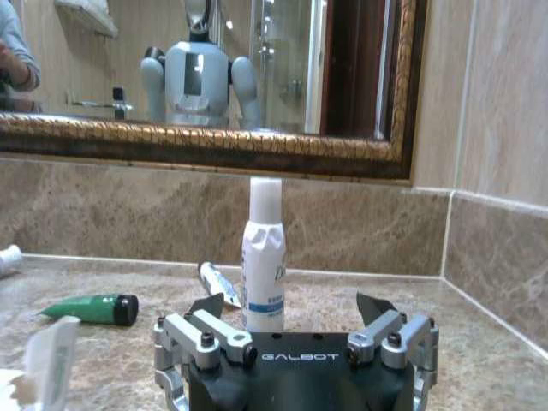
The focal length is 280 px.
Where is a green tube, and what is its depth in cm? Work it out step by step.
Position in the image: (89, 309)
Edges: (42, 310), (138, 310)
Apparent span = 138 − 42 = 96 px
Actual span ≈ 10.5 cm
Depth = focal length × actual span ÷ apparent span = 280 × 10.5 ÷ 96 = 30.6 cm
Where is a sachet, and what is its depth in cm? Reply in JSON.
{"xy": [214, 280], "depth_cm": 39.2}
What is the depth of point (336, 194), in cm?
48.5
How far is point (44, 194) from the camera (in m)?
0.46
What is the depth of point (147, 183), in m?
0.47
